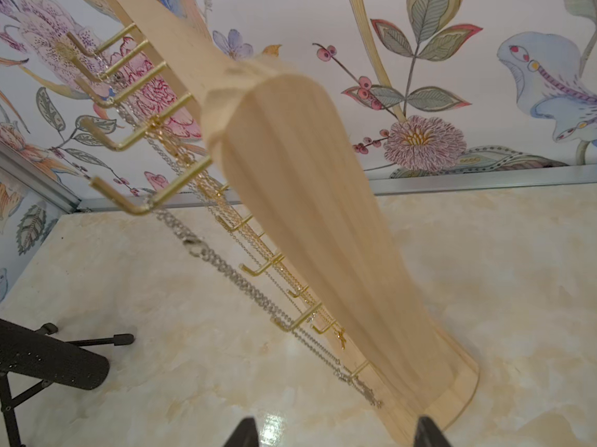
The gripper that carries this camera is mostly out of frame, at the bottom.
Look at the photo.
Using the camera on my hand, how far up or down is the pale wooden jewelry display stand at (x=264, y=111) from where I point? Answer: In the eye-in-hand camera, the up/down gap between the gripper's aim and the pale wooden jewelry display stand is 3.1 inches up.
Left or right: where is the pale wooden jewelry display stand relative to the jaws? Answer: With the gripper as reference, the pale wooden jewelry display stand sits to the left.
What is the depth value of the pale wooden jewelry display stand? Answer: Judging by eye, the pale wooden jewelry display stand is 2.4 inches from the camera.
